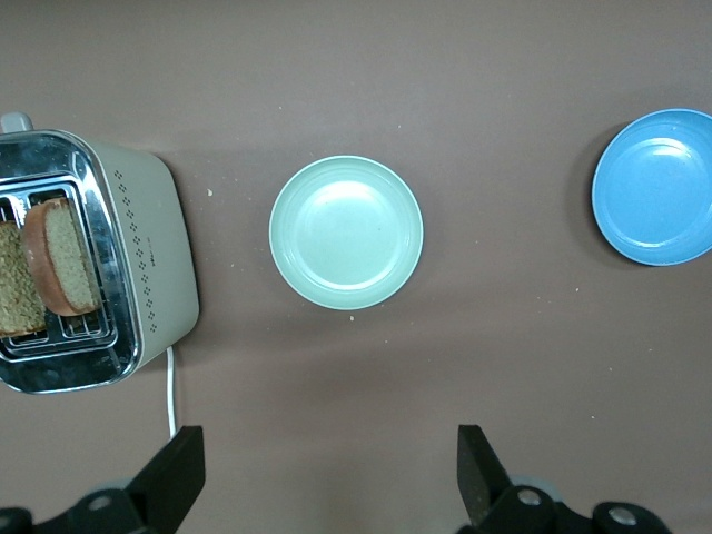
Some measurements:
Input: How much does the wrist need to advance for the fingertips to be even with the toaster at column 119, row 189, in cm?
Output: 26.6 centimeters.
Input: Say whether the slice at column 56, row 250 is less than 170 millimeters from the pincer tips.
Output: no
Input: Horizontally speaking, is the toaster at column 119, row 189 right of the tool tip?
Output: no
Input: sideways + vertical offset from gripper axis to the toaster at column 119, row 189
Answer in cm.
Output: 22.5 centimeters to the left; 12.0 centimeters up.
